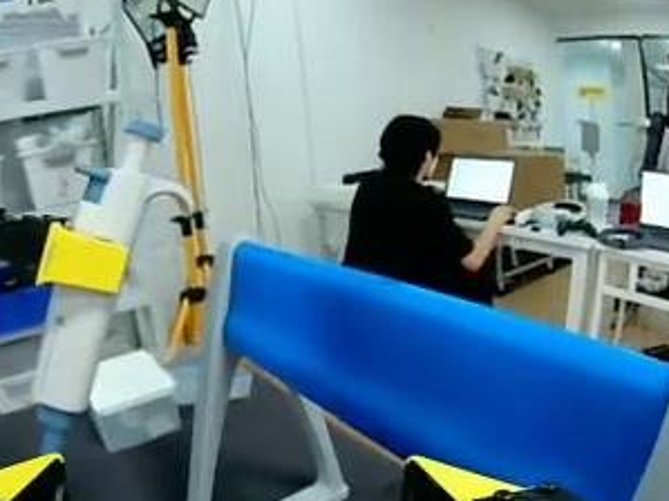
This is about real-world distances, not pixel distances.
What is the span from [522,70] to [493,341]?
506.7cm

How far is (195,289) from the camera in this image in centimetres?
176.0

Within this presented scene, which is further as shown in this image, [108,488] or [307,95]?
[307,95]

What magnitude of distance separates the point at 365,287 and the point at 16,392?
1901mm

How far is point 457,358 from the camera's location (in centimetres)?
16.7

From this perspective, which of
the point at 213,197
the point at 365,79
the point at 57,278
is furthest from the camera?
the point at 365,79

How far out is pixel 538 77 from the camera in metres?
4.65

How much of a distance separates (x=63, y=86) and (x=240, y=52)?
1197 mm

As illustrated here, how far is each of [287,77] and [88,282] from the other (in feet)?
9.03

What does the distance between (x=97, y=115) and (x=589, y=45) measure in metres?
5.42

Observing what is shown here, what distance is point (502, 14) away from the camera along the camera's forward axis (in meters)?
4.20

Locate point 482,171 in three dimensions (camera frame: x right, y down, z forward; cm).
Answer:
(68.8, -36.9, 209.2)

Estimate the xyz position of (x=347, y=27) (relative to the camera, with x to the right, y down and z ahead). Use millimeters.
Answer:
(148, -1508, 2973)

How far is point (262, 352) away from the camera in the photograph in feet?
0.88

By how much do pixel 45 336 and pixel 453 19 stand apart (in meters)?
4.22

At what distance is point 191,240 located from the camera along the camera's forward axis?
1.78 m

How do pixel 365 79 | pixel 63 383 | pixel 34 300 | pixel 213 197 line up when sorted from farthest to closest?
pixel 365 79, pixel 213 197, pixel 34 300, pixel 63 383

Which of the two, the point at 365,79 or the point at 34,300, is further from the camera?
the point at 365,79

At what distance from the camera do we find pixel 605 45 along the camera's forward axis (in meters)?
4.58

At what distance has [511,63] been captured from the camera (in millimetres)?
4262

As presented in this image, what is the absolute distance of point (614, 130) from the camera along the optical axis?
474.7 cm

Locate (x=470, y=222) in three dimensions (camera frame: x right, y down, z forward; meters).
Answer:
(0.546, -0.117, 1.830)

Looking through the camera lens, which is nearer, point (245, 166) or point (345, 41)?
point (245, 166)
